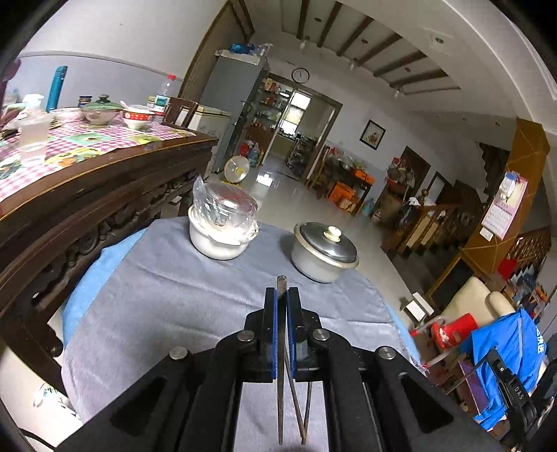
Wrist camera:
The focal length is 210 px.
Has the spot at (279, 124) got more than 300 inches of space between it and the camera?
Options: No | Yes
No

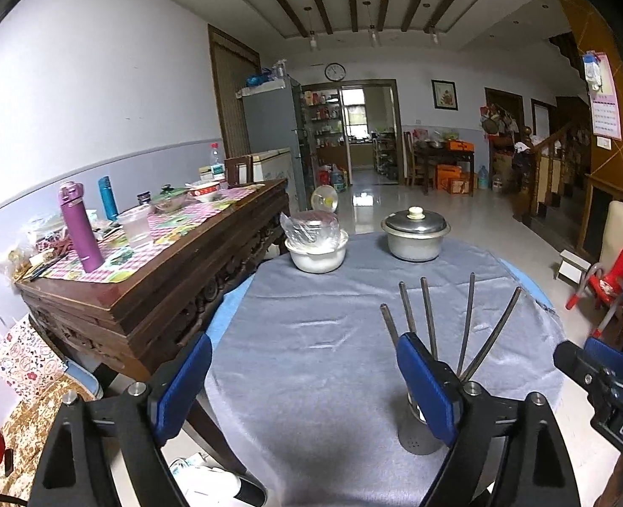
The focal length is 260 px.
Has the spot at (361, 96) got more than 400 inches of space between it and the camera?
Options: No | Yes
No

